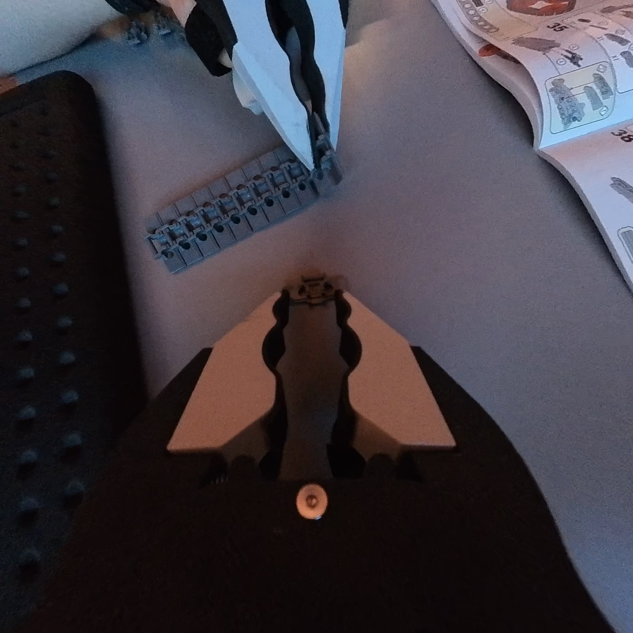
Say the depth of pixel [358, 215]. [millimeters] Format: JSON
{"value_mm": 172}
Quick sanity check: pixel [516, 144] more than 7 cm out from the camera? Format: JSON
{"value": true}
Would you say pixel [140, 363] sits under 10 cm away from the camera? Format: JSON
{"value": false}
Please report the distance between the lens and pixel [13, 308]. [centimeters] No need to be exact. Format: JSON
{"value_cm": 15}
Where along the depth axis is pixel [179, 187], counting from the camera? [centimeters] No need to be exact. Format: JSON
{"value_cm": 19}
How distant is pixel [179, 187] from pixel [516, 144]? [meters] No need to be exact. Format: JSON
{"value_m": 0.23}
